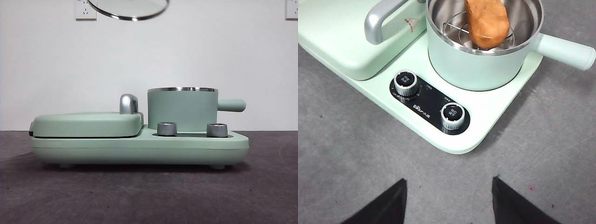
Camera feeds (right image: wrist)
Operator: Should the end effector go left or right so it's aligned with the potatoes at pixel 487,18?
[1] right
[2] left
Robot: 1
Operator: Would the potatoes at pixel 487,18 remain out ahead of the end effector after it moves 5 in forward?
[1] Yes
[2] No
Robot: 1
